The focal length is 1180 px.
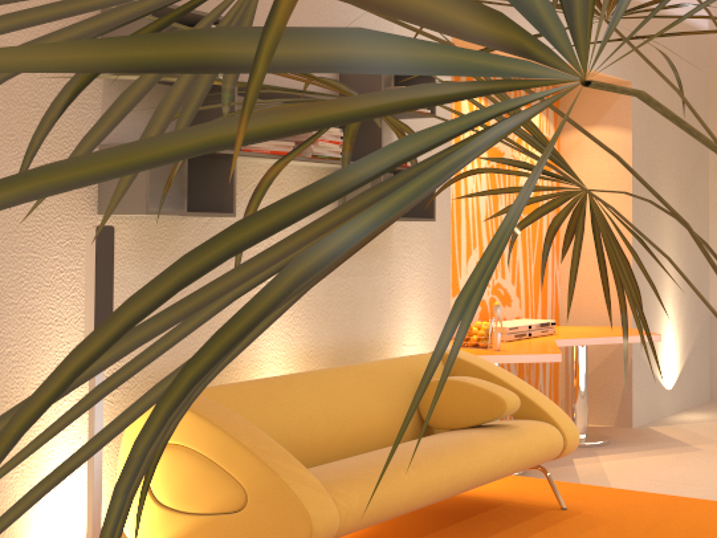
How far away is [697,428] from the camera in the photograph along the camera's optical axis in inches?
344

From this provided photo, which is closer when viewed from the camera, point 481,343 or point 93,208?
point 93,208

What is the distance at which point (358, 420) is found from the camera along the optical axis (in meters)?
5.17

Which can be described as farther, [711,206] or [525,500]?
[711,206]

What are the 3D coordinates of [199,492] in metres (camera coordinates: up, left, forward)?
(-0.77, 0.55, 4.19)

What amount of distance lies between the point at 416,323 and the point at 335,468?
192 centimetres

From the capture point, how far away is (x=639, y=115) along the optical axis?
8.81m

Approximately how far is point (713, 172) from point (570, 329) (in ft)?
8.60

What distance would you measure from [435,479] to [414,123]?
7.56 ft

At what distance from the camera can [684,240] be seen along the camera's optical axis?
9.65 metres

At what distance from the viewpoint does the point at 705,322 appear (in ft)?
33.1

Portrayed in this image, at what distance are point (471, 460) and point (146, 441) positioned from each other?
4.26m

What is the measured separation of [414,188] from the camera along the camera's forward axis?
743 mm

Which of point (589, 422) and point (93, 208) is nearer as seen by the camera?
point (93, 208)

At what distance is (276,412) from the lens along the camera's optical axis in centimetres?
474

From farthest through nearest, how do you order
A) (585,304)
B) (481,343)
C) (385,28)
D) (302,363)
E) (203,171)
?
1. (585,304)
2. (481,343)
3. (385,28)
4. (302,363)
5. (203,171)

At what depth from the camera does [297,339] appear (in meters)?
5.46

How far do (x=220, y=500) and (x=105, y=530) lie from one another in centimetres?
360

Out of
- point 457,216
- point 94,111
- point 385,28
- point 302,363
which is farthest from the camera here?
point 457,216

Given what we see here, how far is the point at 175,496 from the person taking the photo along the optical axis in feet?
14.0

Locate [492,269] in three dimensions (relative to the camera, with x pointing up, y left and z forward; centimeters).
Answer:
(0, -10, 91)

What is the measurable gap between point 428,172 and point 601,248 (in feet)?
8.22

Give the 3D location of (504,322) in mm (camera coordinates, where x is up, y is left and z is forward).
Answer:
(-355, -969, 7799)
